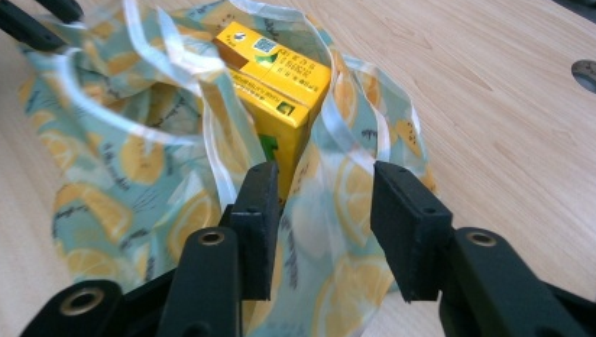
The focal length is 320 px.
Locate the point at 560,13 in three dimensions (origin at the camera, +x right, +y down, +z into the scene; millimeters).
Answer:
(307, -181, 364)

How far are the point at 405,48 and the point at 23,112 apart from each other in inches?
13.79

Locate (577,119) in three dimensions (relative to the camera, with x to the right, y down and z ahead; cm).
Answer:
(26.1, -4.6, 29.0)

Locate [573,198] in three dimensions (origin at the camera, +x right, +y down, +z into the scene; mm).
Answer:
(222, 24, 251)

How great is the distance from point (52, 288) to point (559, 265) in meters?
0.344

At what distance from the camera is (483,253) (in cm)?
6.2

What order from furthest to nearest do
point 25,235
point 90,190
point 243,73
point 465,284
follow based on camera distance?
1. point 25,235
2. point 90,190
3. point 243,73
4. point 465,284

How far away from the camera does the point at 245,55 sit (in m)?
0.152

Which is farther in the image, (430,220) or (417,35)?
(417,35)

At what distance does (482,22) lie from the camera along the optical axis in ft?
1.141

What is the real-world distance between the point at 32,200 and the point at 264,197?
232mm

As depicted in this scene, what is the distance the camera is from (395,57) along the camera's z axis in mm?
313

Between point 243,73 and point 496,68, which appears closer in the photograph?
point 243,73

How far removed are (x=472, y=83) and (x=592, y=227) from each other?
15.4cm

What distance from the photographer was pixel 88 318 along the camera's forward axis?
0.164 feet

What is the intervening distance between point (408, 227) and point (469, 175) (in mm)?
213

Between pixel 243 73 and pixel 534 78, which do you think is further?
pixel 534 78

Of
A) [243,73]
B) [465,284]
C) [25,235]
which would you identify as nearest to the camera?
[465,284]

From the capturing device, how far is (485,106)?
291 mm

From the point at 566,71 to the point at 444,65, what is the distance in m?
0.130

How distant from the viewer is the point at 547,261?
0.741 feet

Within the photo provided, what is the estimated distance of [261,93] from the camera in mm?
144

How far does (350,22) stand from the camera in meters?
0.332
